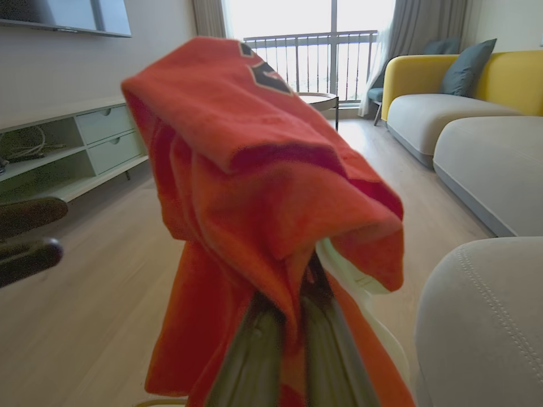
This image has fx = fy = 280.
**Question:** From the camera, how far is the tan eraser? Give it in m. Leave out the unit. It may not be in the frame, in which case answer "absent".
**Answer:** absent

